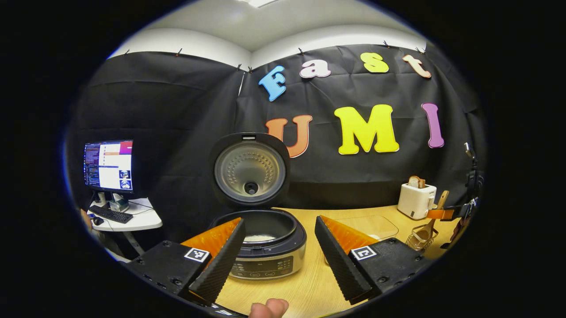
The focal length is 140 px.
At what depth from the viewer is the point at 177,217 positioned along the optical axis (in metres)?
0.647

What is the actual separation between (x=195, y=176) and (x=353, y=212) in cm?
94.7

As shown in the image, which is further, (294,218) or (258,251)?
(294,218)

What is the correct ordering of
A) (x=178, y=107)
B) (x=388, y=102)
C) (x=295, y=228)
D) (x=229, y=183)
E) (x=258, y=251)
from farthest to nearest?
1. (x=178, y=107)
2. (x=388, y=102)
3. (x=229, y=183)
4. (x=295, y=228)
5. (x=258, y=251)

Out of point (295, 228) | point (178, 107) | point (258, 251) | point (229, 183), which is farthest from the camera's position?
point (178, 107)

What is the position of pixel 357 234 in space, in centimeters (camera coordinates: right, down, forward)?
(6.3, 7.0, 8.9)

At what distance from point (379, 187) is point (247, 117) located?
3.234 feet

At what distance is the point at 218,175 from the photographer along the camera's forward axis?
1.079 ft

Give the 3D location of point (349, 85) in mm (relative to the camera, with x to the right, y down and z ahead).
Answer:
(387, -487, 628)

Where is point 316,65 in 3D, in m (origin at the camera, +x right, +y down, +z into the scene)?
(0.239, -0.737, 0.732)

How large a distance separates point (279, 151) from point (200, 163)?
0.710 m

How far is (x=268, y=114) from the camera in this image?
91.2 cm

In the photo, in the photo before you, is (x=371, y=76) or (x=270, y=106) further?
(x=270, y=106)

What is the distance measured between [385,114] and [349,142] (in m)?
0.266

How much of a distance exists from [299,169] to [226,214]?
537 mm

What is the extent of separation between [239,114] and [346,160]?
0.842 metres

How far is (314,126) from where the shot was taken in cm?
74.7

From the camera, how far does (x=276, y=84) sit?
2.927 ft

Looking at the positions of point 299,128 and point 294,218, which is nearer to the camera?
point 294,218

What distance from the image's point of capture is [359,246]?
0.071 metres

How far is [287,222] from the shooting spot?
0.318 metres

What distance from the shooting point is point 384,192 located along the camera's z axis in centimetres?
56.4

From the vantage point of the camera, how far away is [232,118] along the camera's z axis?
99.9 centimetres
